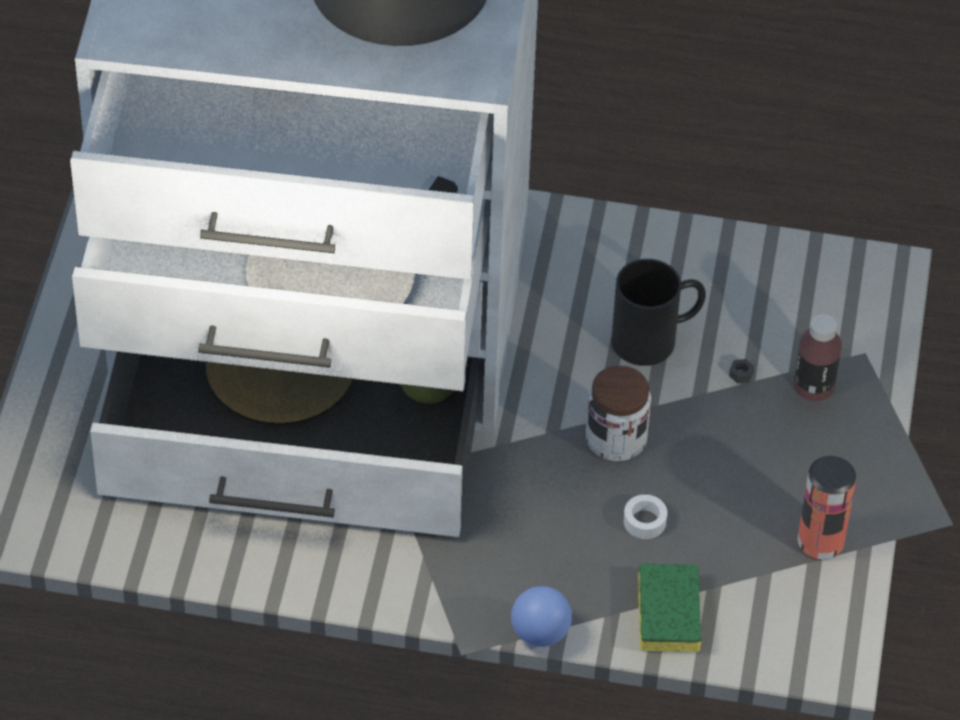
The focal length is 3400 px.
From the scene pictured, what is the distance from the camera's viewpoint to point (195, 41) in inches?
140.52

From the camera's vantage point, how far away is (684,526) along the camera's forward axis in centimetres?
388.3

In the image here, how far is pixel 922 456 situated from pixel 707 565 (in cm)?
133.3

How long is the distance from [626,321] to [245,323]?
0.568 m

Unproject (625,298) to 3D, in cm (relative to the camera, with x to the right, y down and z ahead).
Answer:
(16.9, -7.1, 395.2)

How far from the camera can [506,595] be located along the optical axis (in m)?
3.819

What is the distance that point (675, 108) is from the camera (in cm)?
554.5

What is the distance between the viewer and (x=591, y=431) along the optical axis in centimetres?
391.7

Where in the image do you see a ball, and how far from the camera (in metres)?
[541,616], 3.729 metres

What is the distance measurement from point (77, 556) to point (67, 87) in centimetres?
184.3

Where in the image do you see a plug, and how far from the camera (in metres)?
(439, 185), 3.615 metres

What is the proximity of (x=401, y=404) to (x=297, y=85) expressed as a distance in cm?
55.1

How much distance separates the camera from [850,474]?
12.360 feet

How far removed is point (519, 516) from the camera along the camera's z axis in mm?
3887

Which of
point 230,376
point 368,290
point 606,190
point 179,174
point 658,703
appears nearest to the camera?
point 179,174

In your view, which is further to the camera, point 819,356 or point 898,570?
point 898,570

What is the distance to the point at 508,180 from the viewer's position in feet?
12.097

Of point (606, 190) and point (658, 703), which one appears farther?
point (606, 190)

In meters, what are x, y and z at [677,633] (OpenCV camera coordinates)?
(0.218, 0.302, 3.762)
